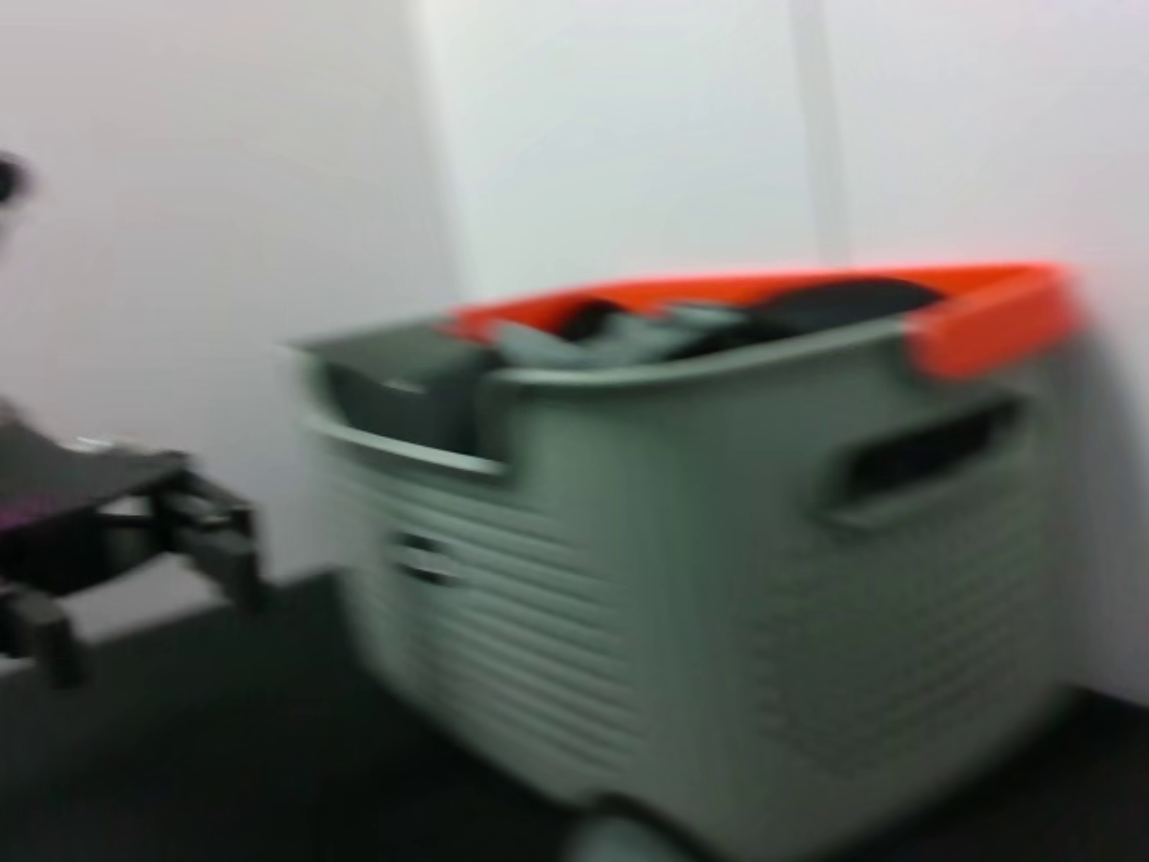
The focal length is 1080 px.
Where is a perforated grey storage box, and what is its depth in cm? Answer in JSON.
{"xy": [679, 618], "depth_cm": 35.8}
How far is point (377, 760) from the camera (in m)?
0.525
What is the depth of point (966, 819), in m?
0.409
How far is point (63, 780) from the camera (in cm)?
56.0
